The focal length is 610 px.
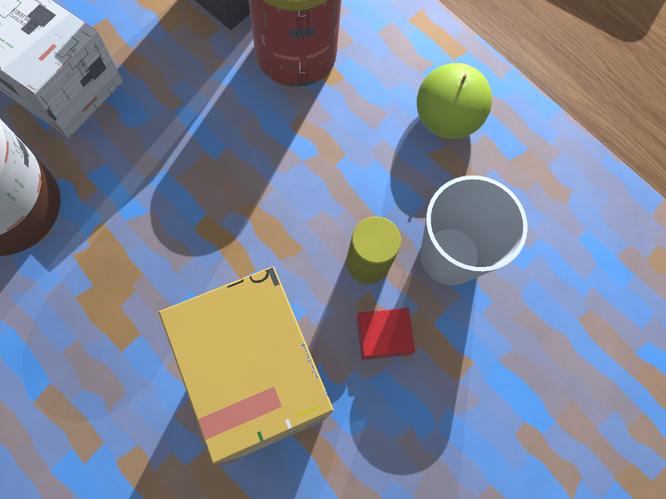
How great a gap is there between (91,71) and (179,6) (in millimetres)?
122

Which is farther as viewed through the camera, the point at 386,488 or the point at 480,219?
the point at 480,219

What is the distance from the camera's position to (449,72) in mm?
496

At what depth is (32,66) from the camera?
462 mm

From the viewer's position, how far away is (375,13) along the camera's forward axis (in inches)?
22.69

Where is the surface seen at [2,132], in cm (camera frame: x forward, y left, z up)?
(41.1, 22.3, 7.9)

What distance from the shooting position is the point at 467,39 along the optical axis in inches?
22.53

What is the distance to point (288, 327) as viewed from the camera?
0.320 metres

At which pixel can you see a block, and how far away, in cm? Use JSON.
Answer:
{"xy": [385, 333], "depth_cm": 46.7}

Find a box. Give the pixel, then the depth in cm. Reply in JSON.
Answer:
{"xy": [245, 366], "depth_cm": 31.3}

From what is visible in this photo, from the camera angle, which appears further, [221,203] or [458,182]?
[221,203]

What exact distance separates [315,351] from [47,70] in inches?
11.66

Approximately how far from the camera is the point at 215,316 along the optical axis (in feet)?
1.051

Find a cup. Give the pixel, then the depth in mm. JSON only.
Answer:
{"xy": [471, 229], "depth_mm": 500}

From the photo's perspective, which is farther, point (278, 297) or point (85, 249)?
point (85, 249)

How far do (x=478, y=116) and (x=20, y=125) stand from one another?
388 mm

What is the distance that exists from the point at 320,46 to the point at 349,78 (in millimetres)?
60

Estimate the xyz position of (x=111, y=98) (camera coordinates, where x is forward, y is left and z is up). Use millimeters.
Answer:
(537, 195, 133)

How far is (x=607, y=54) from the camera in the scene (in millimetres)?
1519

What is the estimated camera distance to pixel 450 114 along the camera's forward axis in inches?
19.41

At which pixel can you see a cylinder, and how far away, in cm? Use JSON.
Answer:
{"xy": [373, 249], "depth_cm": 44.2}
